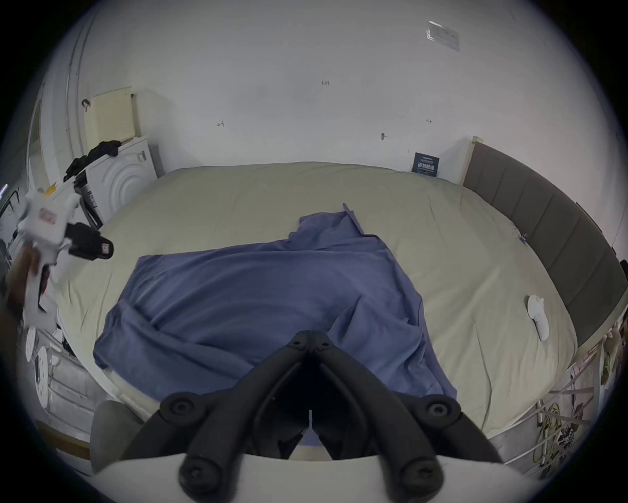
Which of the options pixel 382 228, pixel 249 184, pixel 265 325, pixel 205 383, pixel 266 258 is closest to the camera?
pixel 205 383

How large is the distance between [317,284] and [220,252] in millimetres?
235

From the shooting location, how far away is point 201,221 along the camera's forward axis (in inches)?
19.47

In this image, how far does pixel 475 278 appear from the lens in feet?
1.117

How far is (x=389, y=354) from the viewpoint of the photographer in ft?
0.749

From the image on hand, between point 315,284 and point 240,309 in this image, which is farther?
point 315,284

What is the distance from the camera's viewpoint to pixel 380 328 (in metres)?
0.262

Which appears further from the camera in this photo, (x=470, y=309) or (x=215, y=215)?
(x=215, y=215)

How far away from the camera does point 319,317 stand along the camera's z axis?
0.291m

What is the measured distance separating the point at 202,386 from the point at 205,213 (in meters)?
0.510

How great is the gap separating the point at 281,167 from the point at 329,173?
25.5 centimetres

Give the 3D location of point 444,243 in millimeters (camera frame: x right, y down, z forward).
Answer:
(362, -25, 435)

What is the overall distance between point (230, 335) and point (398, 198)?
2.170 feet

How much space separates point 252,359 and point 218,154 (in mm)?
1240

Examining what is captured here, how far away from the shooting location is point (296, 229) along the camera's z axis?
0.466 meters

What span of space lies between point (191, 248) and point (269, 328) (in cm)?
30.3

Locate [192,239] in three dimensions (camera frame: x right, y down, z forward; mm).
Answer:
(-329, -34, 433)

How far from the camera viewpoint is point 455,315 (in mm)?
280

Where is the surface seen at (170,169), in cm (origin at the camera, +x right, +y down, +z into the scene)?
(-112.9, -65.1, 108.8)

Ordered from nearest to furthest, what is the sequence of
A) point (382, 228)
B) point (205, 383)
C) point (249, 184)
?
point (205, 383), point (382, 228), point (249, 184)

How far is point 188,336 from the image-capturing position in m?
0.246

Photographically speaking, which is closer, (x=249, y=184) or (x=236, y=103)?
(x=249, y=184)

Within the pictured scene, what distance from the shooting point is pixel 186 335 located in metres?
0.247
